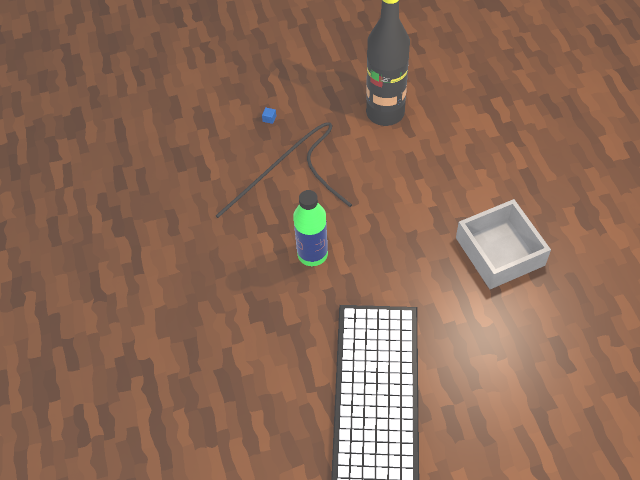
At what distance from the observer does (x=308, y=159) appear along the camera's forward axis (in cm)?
157.1

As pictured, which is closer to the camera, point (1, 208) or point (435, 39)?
point (1, 208)

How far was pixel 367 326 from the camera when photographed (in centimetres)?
136.3

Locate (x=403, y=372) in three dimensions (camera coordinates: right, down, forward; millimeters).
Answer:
(133, 210, 1318)

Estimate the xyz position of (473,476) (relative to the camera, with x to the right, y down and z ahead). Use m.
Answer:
(0.229, 0.353, 1.239)

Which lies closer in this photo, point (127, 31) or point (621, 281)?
point (621, 281)

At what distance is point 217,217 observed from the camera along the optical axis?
1513 mm

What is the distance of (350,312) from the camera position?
137.8cm

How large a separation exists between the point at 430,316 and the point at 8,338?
70.8cm

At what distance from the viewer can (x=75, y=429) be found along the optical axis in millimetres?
1301

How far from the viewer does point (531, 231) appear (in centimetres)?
141.7

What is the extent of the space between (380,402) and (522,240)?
40.1cm

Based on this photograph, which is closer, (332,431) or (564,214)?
(332,431)

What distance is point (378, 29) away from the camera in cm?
144.7

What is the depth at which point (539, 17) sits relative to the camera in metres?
1.77

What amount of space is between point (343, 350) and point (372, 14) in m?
0.81

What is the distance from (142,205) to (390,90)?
50.5cm

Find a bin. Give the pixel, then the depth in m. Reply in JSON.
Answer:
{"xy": [502, 243], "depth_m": 1.458}
